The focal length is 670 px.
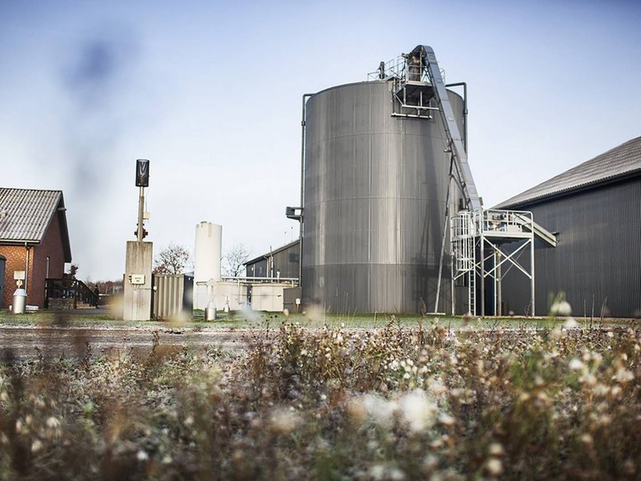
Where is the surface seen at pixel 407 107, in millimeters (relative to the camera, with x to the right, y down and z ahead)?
(3927, -6047, 30609)

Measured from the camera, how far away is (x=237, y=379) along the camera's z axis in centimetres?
571

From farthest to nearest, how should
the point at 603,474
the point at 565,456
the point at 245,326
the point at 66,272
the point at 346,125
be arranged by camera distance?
the point at 66,272 → the point at 346,125 → the point at 245,326 → the point at 565,456 → the point at 603,474

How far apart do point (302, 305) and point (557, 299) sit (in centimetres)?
2872

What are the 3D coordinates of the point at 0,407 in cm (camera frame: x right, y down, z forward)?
(-227, 119, 479)

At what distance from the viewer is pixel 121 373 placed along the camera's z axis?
21.2ft

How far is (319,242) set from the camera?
31.9 metres

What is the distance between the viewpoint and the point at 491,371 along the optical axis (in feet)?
16.1

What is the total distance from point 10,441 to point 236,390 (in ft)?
5.44

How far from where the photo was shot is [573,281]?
95.5 ft

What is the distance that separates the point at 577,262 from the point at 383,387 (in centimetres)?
2561

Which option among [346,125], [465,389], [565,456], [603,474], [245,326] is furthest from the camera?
[346,125]

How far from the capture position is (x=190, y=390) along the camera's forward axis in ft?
15.3

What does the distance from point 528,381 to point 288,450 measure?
5.04ft

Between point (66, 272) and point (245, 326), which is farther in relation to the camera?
point (66, 272)

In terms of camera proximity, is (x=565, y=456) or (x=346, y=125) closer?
(x=565, y=456)

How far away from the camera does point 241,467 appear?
310 cm

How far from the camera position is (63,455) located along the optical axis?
3.60 meters

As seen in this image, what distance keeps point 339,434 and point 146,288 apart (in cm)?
1667

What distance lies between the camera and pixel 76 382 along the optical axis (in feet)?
19.9

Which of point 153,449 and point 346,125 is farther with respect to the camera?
point 346,125

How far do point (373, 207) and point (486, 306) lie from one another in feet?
28.4

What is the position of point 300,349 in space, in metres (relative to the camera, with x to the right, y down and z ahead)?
(-0.20, 1.07, 6.64)
